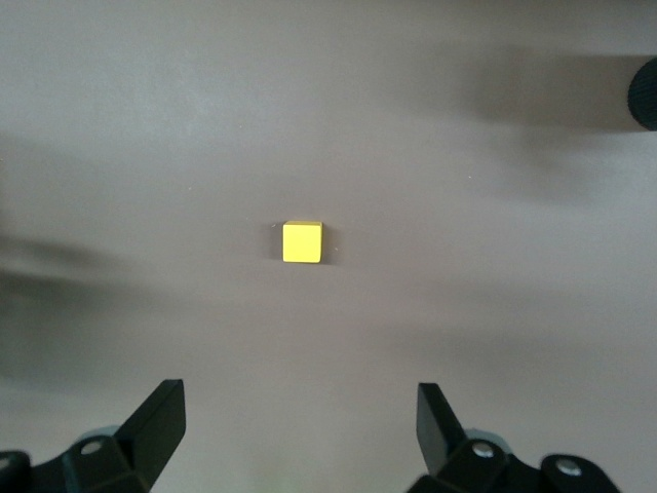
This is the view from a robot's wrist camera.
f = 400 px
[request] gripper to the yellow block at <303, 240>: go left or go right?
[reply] left
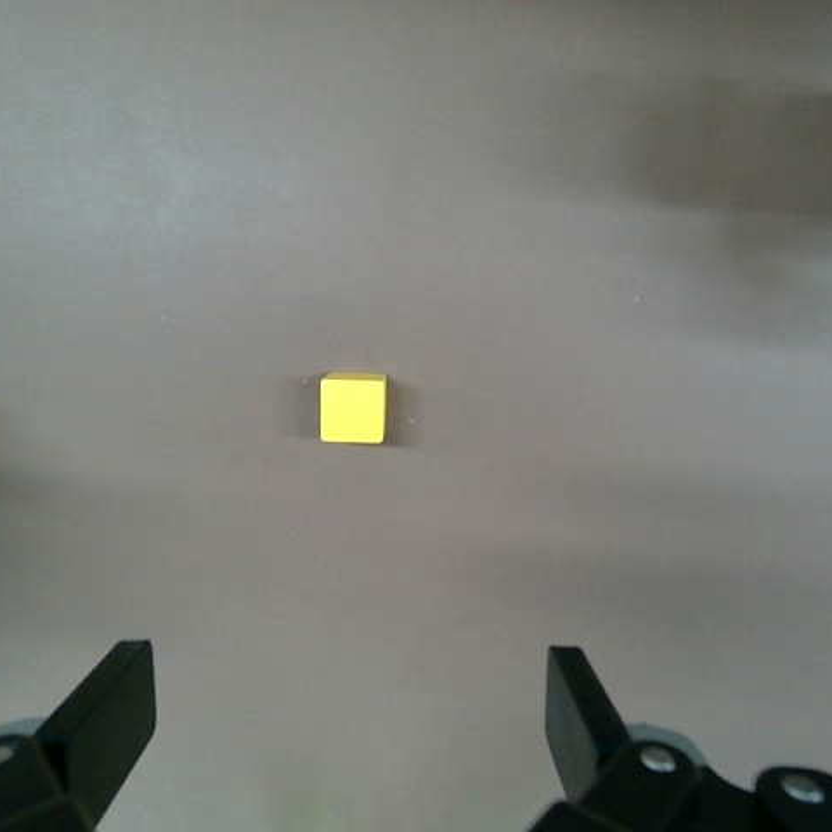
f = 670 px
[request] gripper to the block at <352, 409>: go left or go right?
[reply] left
